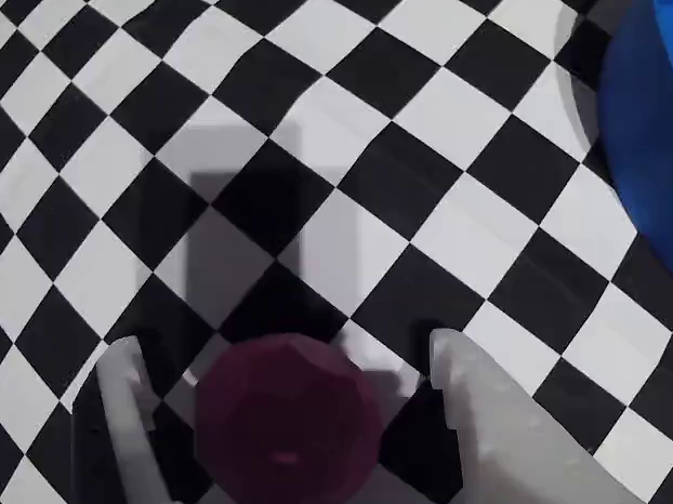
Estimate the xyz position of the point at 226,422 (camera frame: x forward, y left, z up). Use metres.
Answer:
(0.089, 0.018, -0.027)

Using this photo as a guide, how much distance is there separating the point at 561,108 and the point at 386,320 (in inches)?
2.57

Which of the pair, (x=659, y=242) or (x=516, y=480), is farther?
(x=659, y=242)

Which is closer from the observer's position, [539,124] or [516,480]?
[516,480]

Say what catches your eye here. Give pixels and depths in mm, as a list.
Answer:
- ball (289,423): 89 mm

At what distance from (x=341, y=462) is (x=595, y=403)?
58mm

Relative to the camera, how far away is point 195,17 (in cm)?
14.5

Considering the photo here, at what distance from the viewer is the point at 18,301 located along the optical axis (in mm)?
130

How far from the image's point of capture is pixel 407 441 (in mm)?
115

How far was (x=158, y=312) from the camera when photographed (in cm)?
12.6

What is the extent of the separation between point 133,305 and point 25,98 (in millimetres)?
76

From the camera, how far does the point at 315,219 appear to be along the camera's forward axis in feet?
0.421

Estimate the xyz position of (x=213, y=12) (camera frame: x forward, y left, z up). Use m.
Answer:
(0.145, 0.034, 0.064)

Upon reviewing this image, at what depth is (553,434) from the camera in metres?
0.077

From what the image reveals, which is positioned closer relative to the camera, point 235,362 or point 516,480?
point 516,480

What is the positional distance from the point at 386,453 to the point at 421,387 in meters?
0.016

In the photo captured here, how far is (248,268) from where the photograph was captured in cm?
12.7

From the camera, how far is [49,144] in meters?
0.140
